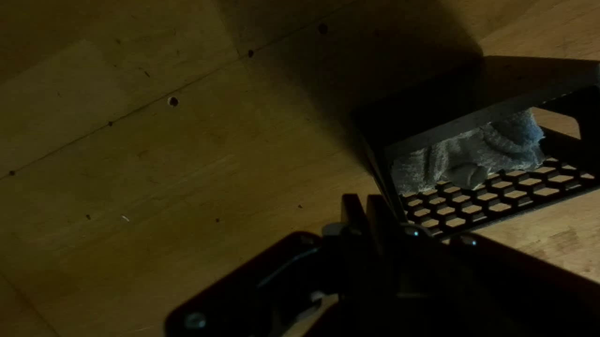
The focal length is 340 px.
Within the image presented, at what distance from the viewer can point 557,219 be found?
0.373m

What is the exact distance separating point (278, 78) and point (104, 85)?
0.548 ft

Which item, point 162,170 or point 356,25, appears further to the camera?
point 162,170

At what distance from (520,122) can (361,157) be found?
5.71 inches

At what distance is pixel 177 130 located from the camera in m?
0.344

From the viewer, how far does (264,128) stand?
34.2 cm

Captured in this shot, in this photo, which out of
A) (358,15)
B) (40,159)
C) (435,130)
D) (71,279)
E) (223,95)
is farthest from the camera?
(71,279)

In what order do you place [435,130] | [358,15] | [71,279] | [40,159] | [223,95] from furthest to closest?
[71,279], [40,159], [223,95], [358,15], [435,130]

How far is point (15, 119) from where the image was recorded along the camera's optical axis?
344 millimetres

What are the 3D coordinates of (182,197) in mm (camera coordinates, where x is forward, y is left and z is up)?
(371, 128, -29)

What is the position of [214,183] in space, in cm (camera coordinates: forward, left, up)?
(36.4, 9.2, -1.3)

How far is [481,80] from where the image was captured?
0.819 ft

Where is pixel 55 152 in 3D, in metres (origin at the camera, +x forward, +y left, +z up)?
(0.355, 0.254, 0.019)

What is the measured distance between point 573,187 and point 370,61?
185 millimetres

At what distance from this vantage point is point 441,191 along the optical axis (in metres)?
0.284

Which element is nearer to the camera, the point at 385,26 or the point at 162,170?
the point at 385,26

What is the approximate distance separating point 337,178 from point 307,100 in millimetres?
87

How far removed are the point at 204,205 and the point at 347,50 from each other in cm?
21.7

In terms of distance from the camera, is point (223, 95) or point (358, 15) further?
point (223, 95)

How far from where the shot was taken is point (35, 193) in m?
0.372

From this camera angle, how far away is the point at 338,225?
0.465 ft

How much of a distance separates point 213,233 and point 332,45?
0.773 ft

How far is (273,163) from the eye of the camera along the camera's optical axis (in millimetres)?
355
